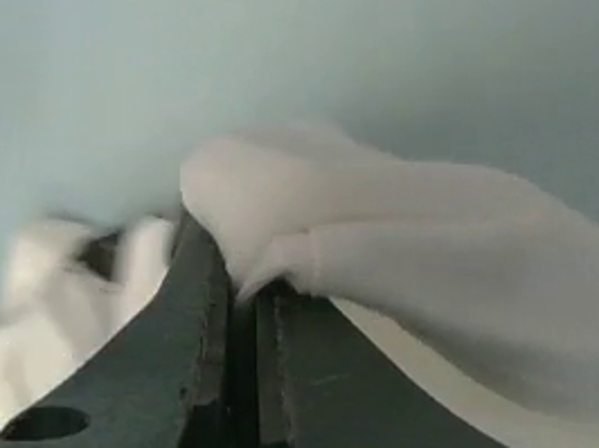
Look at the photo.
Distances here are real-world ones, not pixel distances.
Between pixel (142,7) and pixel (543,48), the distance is 20.5 cm.
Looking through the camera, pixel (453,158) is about 33.9 cm away.
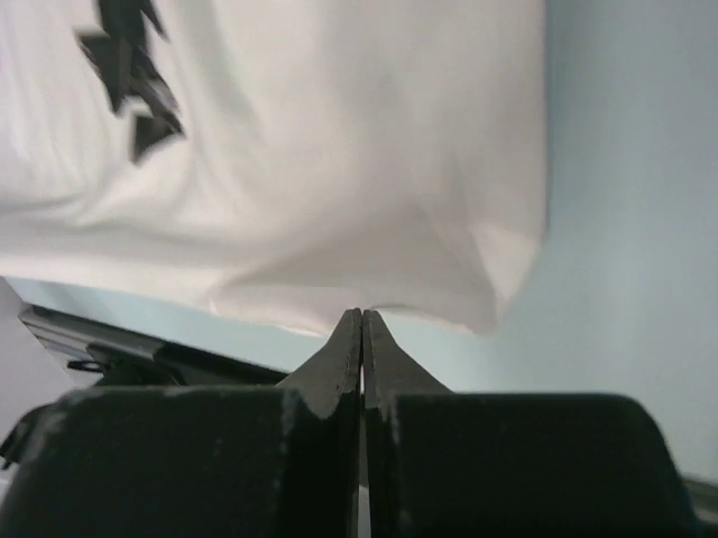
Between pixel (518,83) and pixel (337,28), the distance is 7.9 cm.
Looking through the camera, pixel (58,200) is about 37.7 cm away.
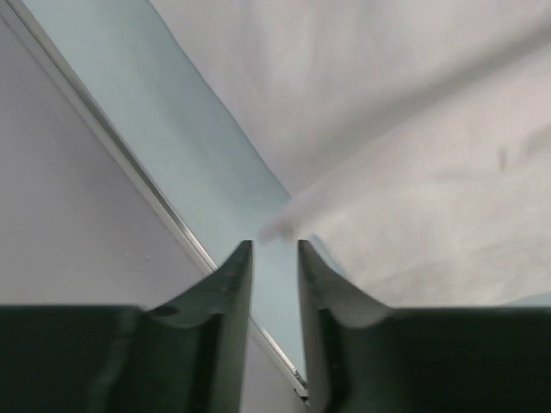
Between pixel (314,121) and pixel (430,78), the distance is 5.4 cm.
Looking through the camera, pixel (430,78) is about 13.7 cm away.
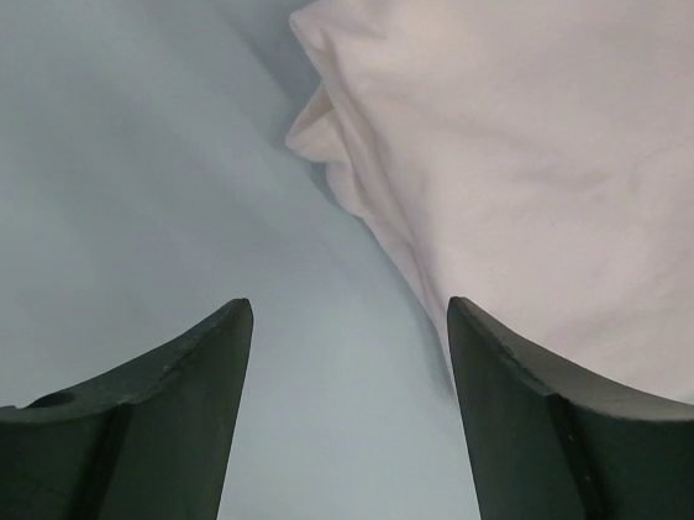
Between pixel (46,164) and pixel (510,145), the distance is 19.1 cm.
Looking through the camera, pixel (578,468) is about 6.5 cm away.
